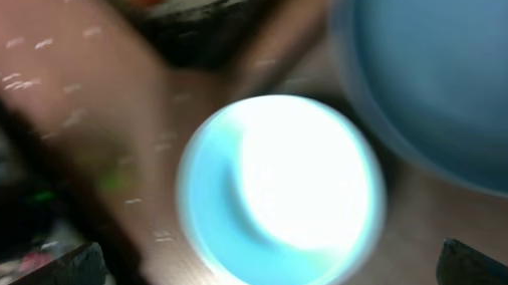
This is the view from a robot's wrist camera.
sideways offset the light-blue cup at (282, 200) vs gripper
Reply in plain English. To line the gripper up with the light-blue cup at (282, 200), it needs to move 0.7 cm to the right.
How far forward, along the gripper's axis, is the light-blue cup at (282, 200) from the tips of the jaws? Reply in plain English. The axial distance from the jaws to the light-blue cup at (282, 200) is 13.4 cm.
